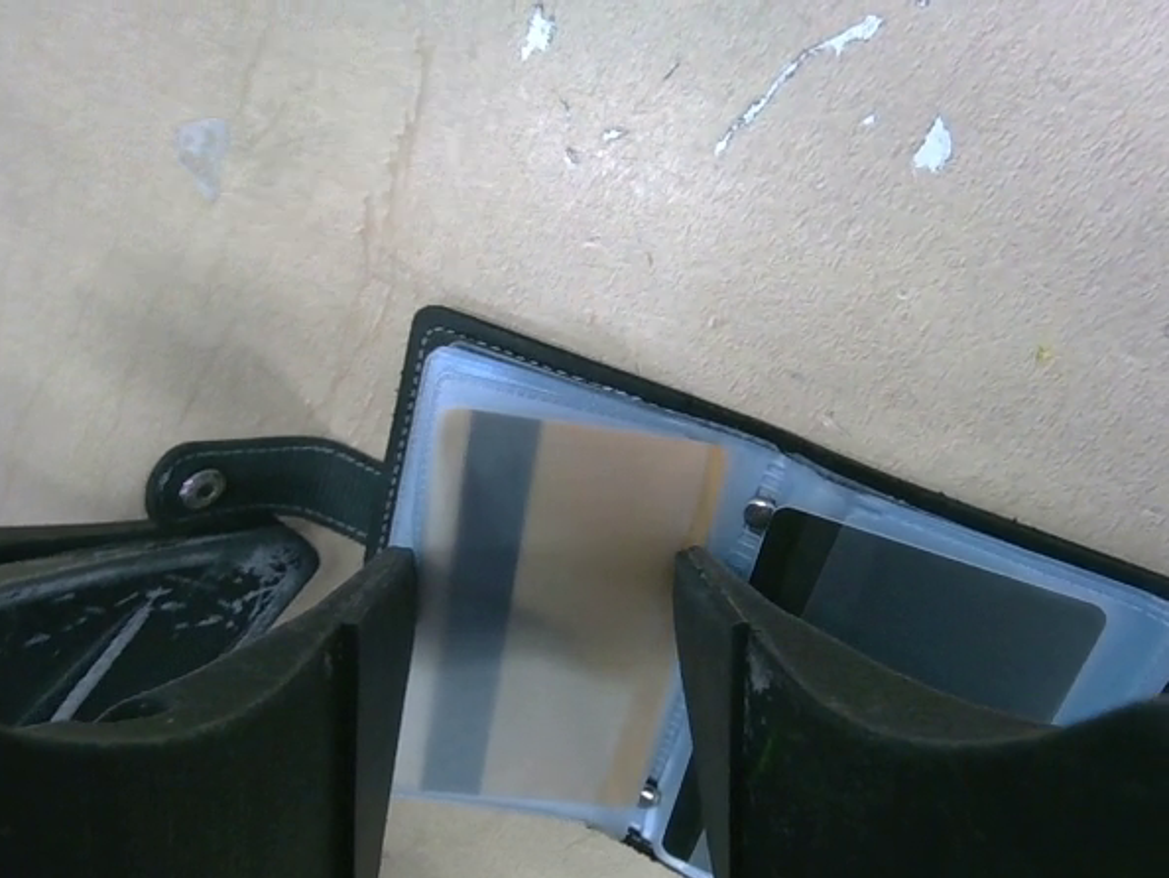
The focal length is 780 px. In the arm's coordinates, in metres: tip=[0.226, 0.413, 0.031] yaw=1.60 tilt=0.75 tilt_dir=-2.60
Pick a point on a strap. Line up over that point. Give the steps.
Strap: at (306, 477)
Spot straight below the gripper: (558, 555)
Offset right in the image ~ -0.066 m
Offset up in the image ~ 0.009 m
Image right, in the arm's axes = (cos(yaw), sin(yaw)) = (cos(1.60), sin(1.60)) = (-0.029, 1.000)
Image up, in the arm's axes = (-sin(yaw), cos(yaw)) = (-1.000, -0.029)
Move = offset right * image right + offset up * image up = -0.066 * (-0.029, 1.000) + 0.009 * (-1.000, -0.029) = (-0.007, -0.066) m
Goal = tip + move = (0.226, 0.413) + (-0.007, -0.066) = (0.219, 0.347) m
Distance to move = sqrt((-0.007)**2 + (-0.066)**2) = 0.066 m
Already lined up (within 0.02 m)? 0.066 >= 0.02, so no
